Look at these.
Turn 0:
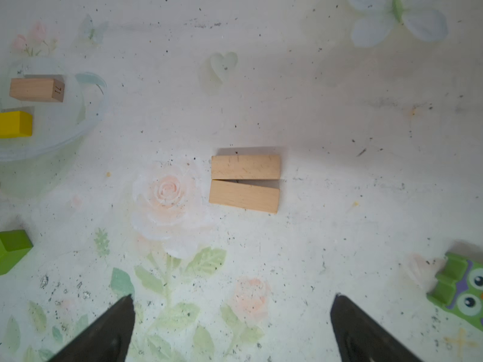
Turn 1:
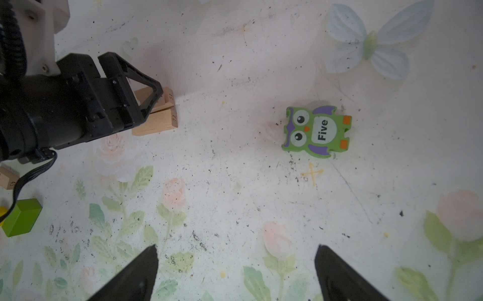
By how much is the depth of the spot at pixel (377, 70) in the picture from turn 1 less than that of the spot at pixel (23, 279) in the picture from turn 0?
0.074m
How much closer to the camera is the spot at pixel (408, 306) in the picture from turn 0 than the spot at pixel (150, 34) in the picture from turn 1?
0.088m
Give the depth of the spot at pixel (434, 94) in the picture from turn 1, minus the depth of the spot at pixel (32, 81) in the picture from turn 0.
-0.094m
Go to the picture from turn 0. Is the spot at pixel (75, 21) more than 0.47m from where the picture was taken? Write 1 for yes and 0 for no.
0
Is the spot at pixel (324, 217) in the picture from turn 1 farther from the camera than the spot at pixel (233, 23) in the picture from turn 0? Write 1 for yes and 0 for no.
0
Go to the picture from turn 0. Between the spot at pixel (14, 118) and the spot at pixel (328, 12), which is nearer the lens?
The spot at pixel (328, 12)
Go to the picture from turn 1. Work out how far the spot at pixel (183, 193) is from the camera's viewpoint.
0.253m
